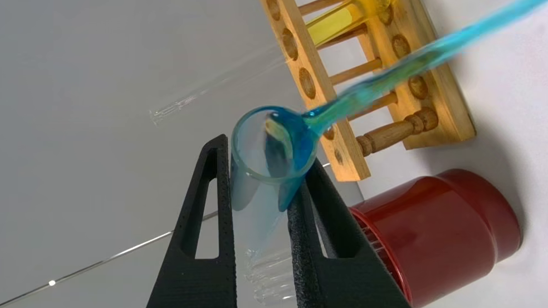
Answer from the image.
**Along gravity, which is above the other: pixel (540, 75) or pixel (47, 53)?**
Pixel (47, 53).

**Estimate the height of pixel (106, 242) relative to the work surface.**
0.312 m.

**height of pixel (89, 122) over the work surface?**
0.275 m.

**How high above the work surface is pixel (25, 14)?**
0.296 m.

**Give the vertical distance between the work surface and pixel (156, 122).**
0.201 m.

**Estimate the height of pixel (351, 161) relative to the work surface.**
0.087 m.

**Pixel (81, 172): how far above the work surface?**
0.307 m.

